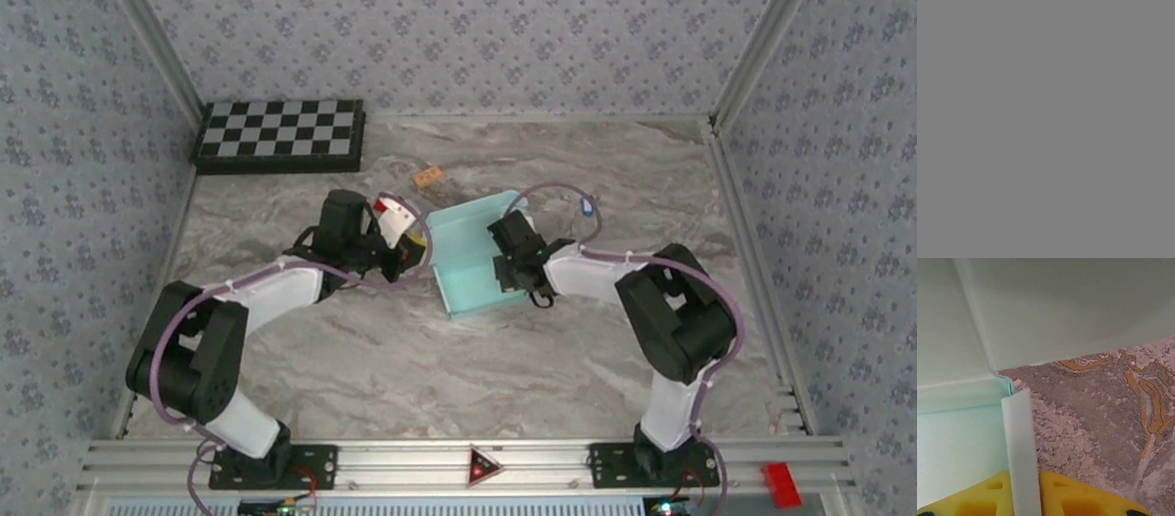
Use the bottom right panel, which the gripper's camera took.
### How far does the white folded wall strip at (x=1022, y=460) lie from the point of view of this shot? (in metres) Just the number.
0.063

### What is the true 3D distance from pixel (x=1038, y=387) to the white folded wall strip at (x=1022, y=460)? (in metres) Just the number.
0.044

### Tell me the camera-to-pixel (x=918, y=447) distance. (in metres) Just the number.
0.098

